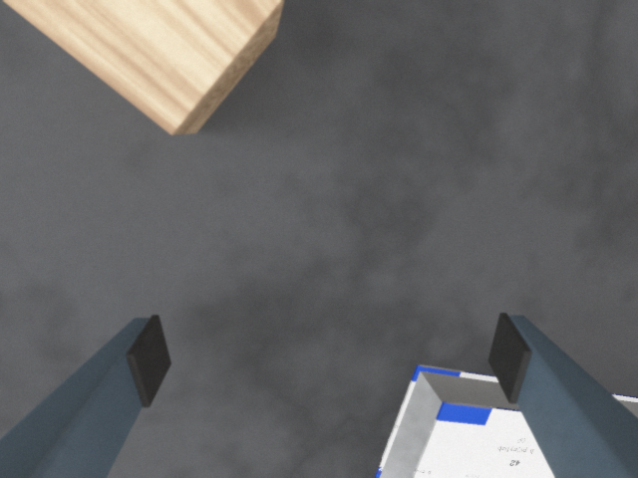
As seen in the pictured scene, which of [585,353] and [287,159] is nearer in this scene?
[287,159]

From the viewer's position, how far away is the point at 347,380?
130 mm

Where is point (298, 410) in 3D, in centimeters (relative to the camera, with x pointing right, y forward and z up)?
(-0.7, 13.0, -5.9)

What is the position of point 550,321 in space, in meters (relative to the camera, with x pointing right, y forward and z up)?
(0.087, 0.138, -0.031)

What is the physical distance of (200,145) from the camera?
0.334 feet

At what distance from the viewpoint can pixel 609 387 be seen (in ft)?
0.504

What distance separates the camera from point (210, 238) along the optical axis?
0.109 meters

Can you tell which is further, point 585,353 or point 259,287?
point 585,353

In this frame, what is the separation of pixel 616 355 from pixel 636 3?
0.419ft

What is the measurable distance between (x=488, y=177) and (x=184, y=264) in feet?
0.316

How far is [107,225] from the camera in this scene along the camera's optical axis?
10.4 centimetres

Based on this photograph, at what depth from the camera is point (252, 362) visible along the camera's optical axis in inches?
4.81

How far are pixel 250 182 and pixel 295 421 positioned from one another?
8.3 centimetres

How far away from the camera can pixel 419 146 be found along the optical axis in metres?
0.112

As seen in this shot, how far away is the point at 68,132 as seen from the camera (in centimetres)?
9.6

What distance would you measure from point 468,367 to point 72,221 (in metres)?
0.135
